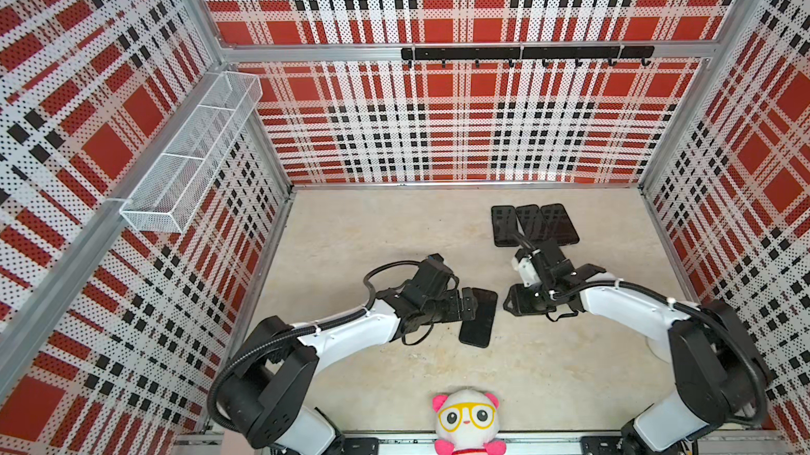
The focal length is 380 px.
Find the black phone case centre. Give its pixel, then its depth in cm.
(506, 232), 113.2 cm
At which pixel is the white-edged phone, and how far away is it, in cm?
(557, 219), 114.5 cm
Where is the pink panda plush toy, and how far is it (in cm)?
(468, 419), 72.2 cm
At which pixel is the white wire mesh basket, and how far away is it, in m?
(165, 200), 0.693 m
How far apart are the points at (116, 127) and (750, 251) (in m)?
1.27
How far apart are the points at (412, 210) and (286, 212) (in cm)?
39.3
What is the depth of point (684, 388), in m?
0.48
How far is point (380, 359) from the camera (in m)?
0.88
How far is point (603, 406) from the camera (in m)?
0.81
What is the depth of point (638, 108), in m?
1.06
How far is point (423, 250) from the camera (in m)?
1.08
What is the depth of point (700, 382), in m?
0.45
